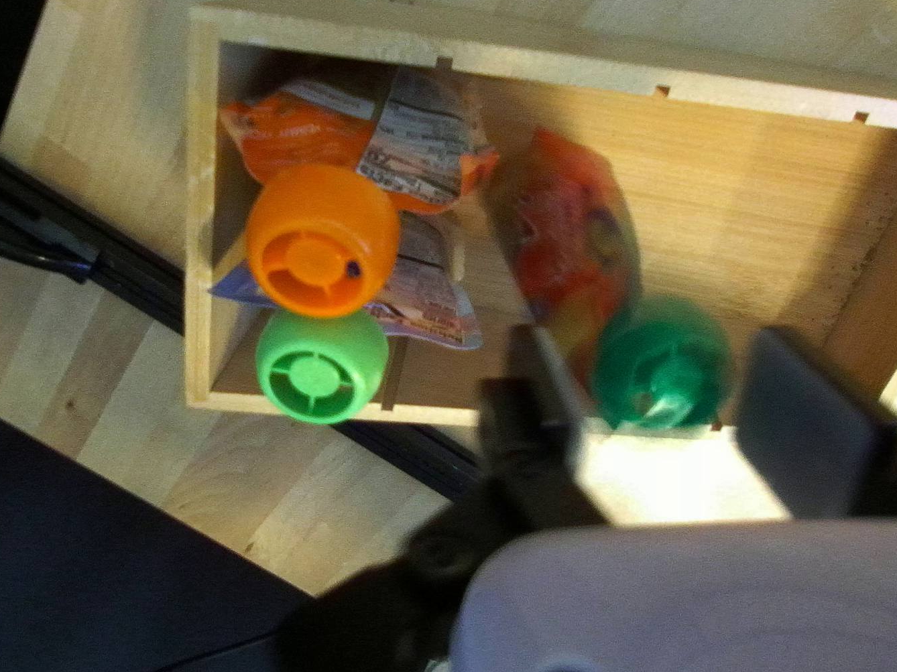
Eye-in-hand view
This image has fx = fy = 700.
Operator: I'd like to know the width of the orange cap. Answer in inches. Format: JSON
Robot: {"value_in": 1.3}
Operator: From where this photo was taken, how far away is the orange cap? Answer in inches. Format: JSON
Robot: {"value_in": 5.5}
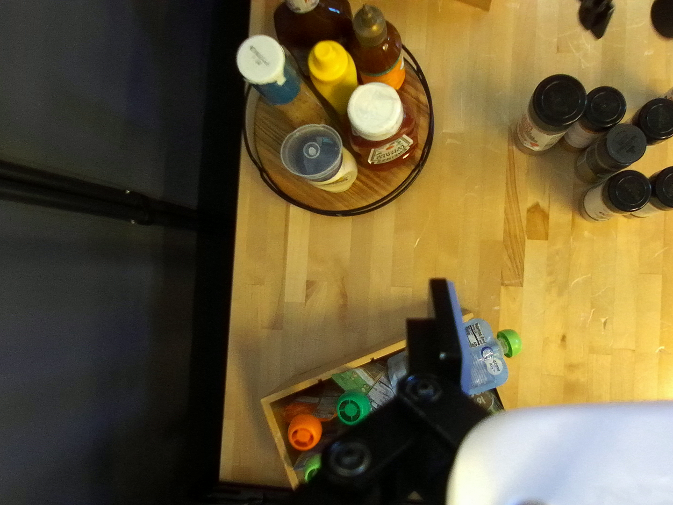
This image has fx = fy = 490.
Operator: From where this photo was taken, how far away is the yellow bottle? Answer in inches. Format: JSON
Robot: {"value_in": 19.0}
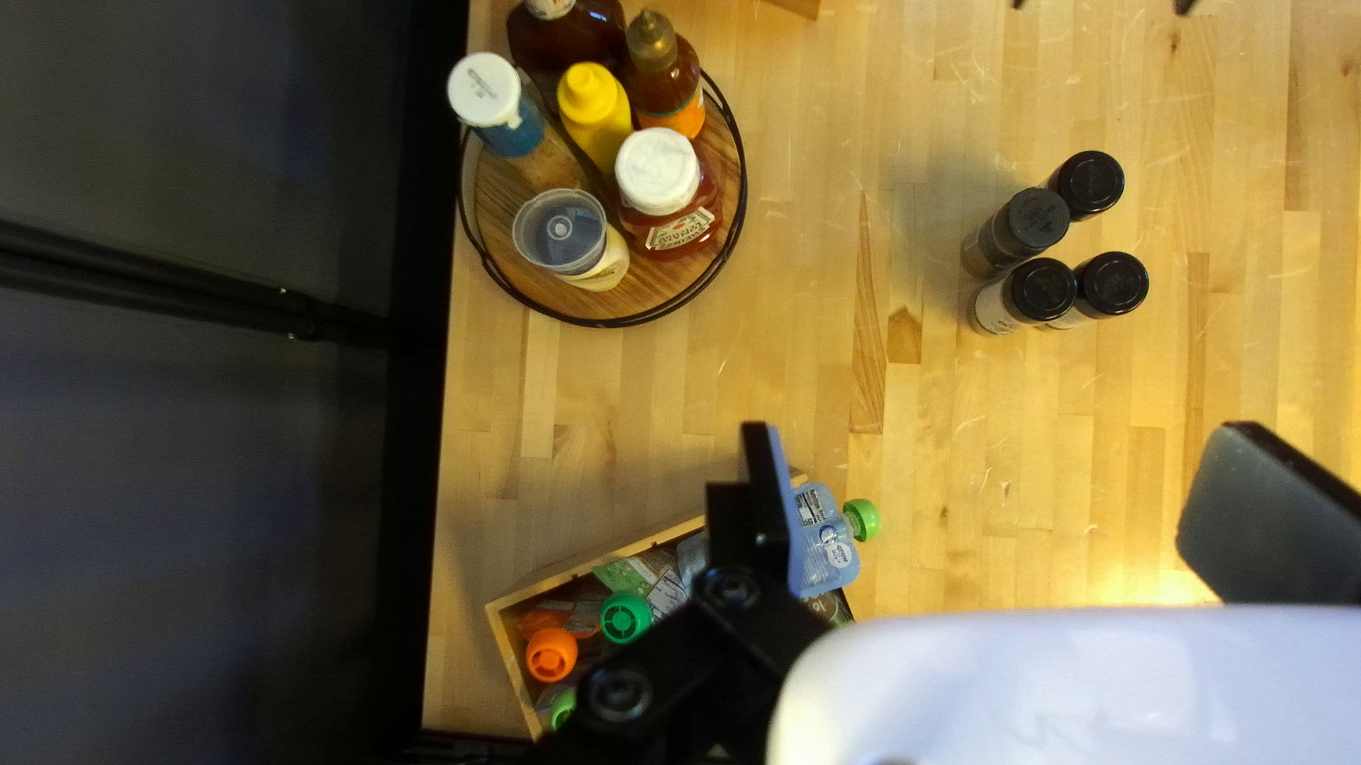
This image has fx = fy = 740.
Operator: From where this photo was taken, how far away is the green cap at (626, 612)? Answer in inches. Format: JSON
Robot: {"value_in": 19.0}
